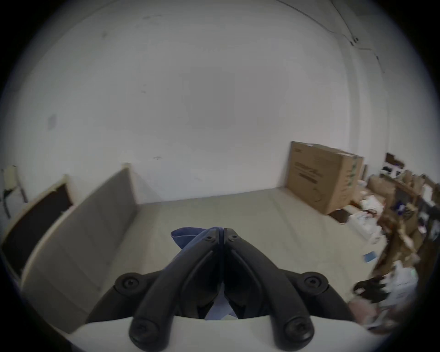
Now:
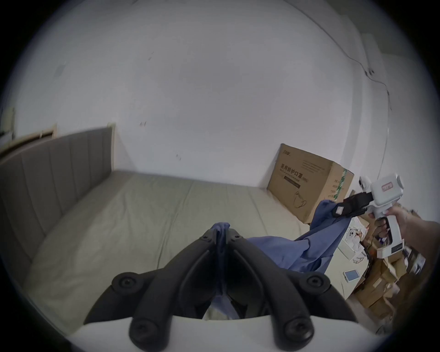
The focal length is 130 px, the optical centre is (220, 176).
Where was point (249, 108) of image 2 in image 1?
[254, 116]
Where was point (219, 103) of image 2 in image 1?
[225, 120]
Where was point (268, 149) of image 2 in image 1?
[279, 150]
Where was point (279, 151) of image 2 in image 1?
[290, 149]
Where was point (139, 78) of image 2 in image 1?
[138, 113]
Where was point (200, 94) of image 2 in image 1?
[204, 115]
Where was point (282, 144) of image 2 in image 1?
[292, 142]
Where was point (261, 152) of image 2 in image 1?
[273, 155]
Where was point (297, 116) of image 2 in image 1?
[300, 110]
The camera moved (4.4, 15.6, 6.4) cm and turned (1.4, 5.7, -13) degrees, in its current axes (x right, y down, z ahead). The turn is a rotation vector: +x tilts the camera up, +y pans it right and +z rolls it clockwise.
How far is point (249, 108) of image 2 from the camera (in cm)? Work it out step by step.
In image 1: (254, 116)
Lens distortion: too large to triangulate
Depth by eye ≈ 98.2 cm
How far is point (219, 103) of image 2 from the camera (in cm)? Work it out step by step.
In image 1: (225, 120)
Lens distortion: too large to triangulate
Depth by eye ≈ 92.3 cm
